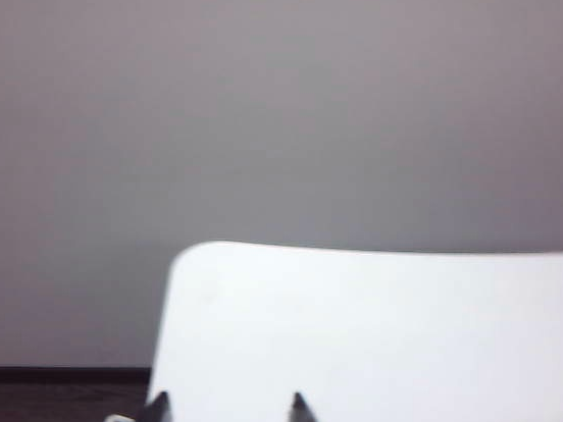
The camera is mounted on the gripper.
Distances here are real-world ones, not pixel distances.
Measured point to point, the spot at pixel (229,368) and the spot at pixel (245,307) are 0.073 m apart.
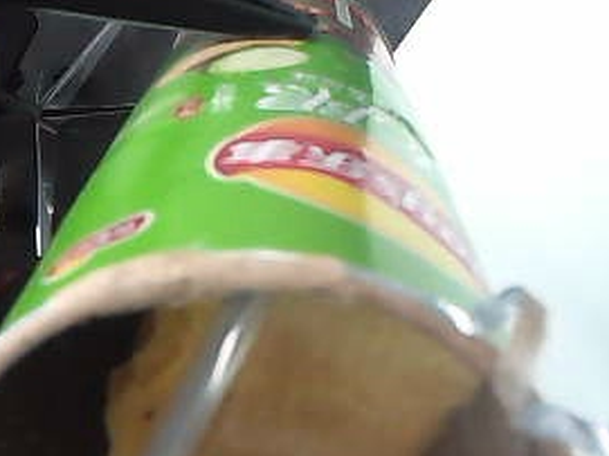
Measured point to point, the spot at pixel (500,14) and the spot at pixel (495,178) are 0.100 m apart.
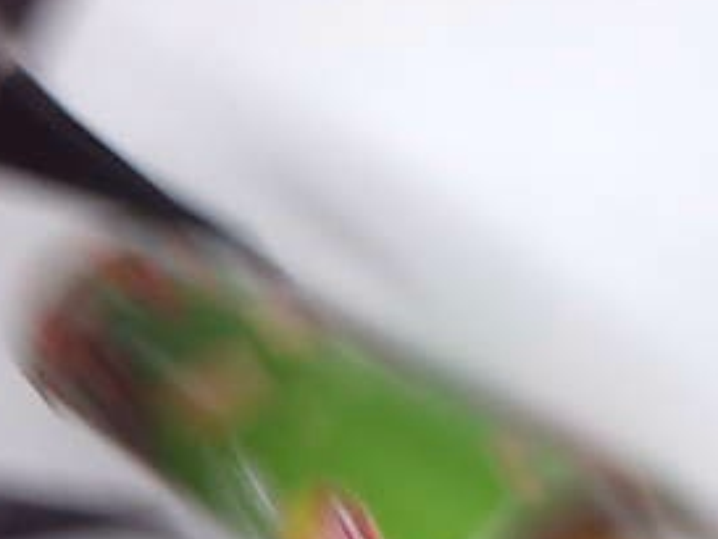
Measured point to point, the spot at pixel (27,445) and the spot at pixel (327,301) are 0.165 m apart.
